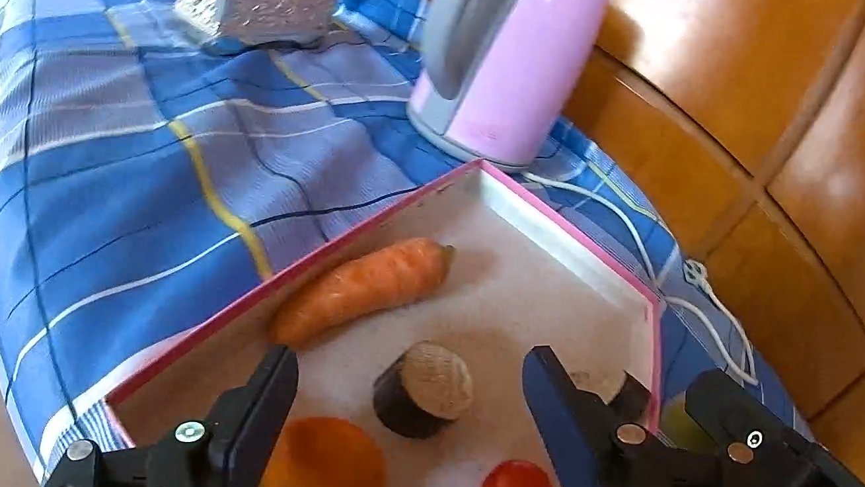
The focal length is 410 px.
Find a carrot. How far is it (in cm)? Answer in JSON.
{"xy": [363, 288], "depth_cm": 17.4}
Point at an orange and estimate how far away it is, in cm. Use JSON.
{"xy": [324, 476], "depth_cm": 10.4}
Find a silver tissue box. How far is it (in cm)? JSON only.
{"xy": [258, 3], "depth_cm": 34.5}
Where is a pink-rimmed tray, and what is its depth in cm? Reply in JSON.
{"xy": [578, 245], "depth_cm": 29.6}
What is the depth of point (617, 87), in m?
0.453
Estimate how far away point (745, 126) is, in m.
0.361
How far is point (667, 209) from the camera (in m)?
0.461
